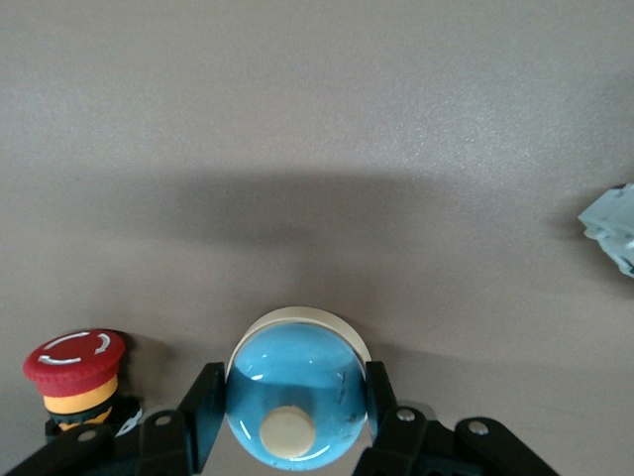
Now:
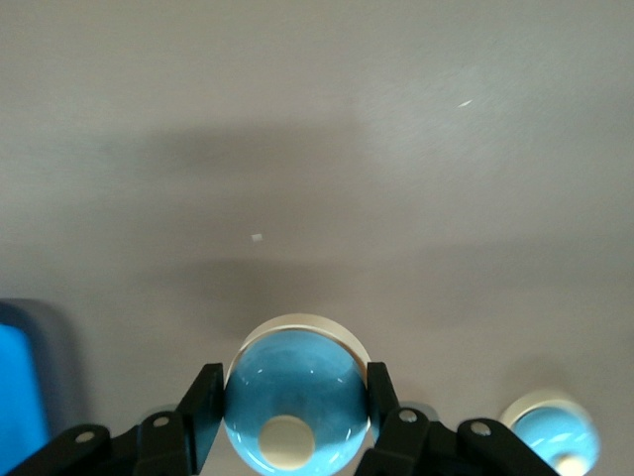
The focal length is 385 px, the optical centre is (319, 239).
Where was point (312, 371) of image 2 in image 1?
moved
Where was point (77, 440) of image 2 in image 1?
on the gripper
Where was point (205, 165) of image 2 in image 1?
out of view
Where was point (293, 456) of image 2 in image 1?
moved
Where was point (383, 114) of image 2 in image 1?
out of view
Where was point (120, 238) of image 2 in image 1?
out of view
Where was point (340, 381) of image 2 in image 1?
moved
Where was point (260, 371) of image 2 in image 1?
moved
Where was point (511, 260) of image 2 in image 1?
[252, 24]
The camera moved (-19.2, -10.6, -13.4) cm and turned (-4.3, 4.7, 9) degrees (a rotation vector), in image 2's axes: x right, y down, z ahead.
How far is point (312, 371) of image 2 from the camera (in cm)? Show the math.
Same point in image 1: it moved, so can't triangulate
Depth by eye ~ 13.9 cm
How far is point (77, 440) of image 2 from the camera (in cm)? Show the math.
Same point in image 1: it moves with the camera, so can't triangulate
Depth by eye ~ 10.1 cm
